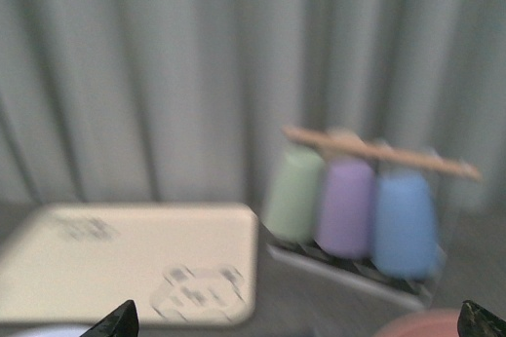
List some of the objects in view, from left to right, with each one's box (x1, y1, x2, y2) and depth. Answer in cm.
green cup: [262, 144, 325, 243]; 52.2 cm
wooden rolling pin: [283, 127, 482, 181]; 51.8 cm
purple cup: [315, 159, 375, 259]; 48.3 cm
blue cup: [372, 171, 439, 280]; 45.1 cm

